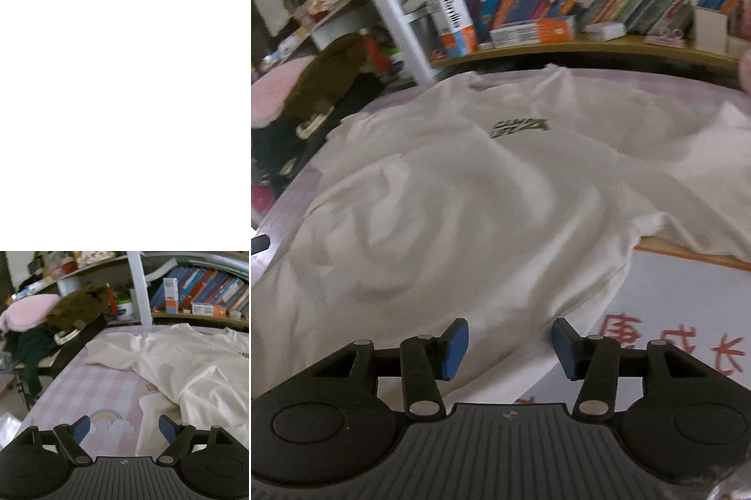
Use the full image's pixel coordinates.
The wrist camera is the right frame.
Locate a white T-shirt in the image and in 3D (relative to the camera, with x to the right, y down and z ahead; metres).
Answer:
[479,200], at (-0.019, -0.045, 0.257)

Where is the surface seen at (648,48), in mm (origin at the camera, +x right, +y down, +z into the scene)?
(223, -311, 319)

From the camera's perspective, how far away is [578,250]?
19.6cm

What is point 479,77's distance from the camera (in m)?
0.431

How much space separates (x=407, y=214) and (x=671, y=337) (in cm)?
25.3

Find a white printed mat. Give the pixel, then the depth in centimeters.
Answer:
[722,319], 14.0 centimeters

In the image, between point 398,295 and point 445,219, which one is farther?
point 445,219

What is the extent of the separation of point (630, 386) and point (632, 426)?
10.5cm

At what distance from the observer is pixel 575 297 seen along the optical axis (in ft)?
0.579

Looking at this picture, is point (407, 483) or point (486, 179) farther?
point (486, 179)

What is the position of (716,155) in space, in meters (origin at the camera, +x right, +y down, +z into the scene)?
(0.204, -0.093, 0.208)

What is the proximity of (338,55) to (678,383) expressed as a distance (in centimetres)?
77.5

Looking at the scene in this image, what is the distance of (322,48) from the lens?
23.67 inches

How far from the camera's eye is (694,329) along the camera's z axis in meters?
0.144

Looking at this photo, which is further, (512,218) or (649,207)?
(512,218)

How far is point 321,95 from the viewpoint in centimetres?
51.4

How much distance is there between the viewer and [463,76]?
1.452ft

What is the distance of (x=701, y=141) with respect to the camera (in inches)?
8.18

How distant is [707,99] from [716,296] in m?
0.283
